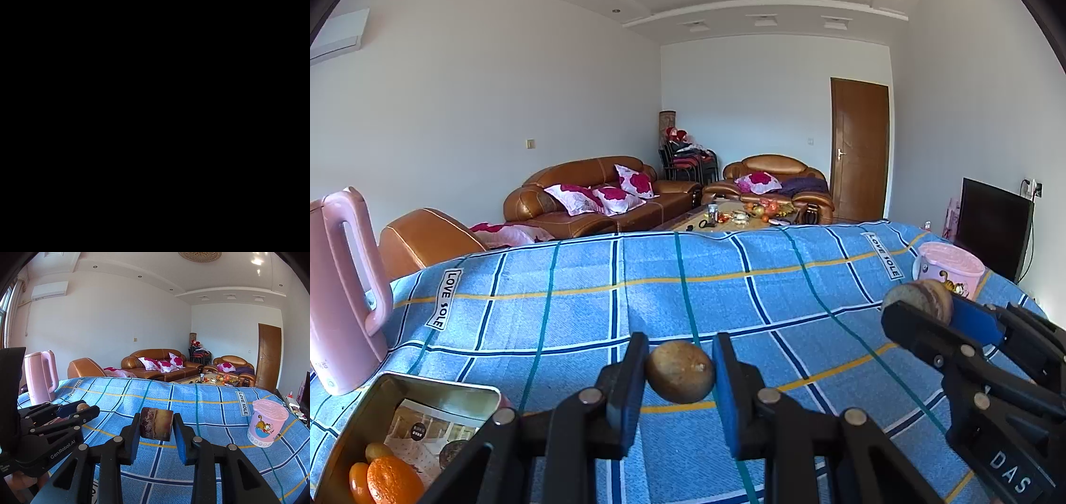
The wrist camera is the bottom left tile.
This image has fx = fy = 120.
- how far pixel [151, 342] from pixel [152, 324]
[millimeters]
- 524 millimeters
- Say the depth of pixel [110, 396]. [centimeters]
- 38.1 centimeters
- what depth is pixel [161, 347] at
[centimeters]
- 329.4 centimeters
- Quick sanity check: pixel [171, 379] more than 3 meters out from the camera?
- no
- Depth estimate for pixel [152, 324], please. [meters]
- 2.906 meters
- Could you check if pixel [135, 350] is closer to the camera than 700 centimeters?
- yes
